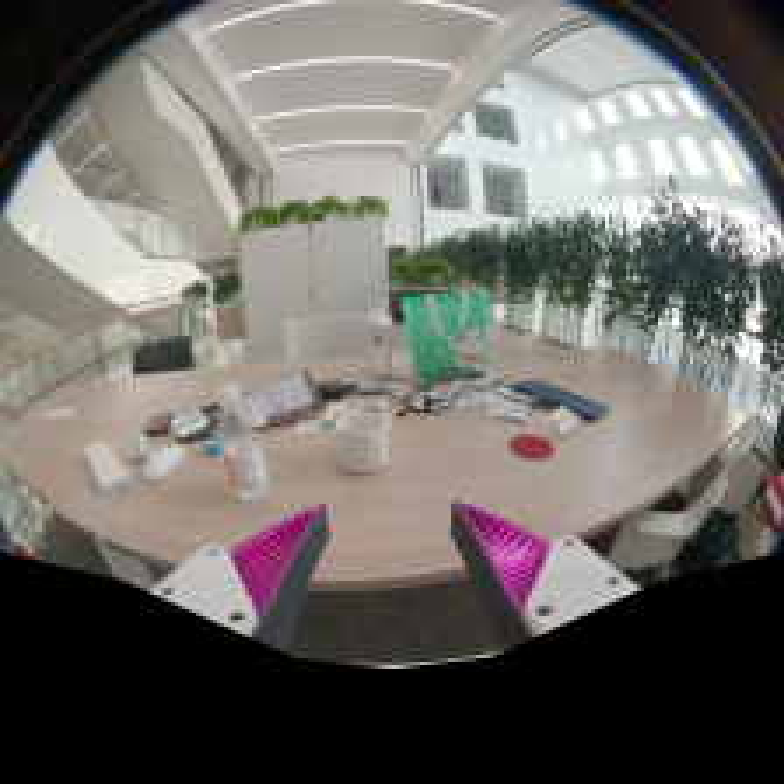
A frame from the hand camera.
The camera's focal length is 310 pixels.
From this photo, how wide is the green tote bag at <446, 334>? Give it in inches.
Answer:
Looks like 9.2 inches.
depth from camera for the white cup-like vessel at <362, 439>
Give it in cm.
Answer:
I'd estimate 45.4 centimeters.
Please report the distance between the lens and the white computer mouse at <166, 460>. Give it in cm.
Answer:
Somewhere near 44.3 centimeters.
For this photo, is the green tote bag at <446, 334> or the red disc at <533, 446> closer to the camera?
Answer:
Going with the red disc.
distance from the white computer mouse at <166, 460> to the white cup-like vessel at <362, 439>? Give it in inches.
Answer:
It comes to 15.2 inches.
